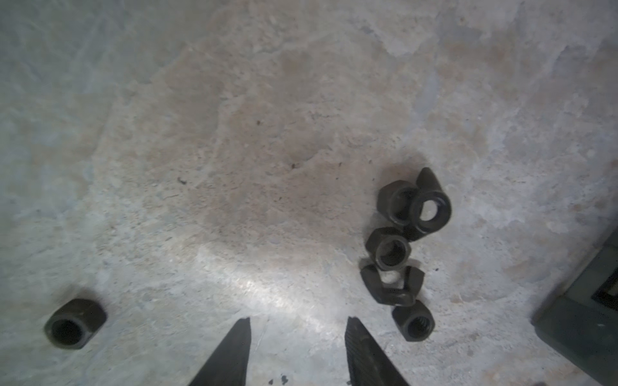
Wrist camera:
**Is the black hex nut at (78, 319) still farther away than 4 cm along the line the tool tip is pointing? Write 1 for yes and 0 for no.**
0

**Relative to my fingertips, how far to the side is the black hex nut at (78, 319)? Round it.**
11 cm left

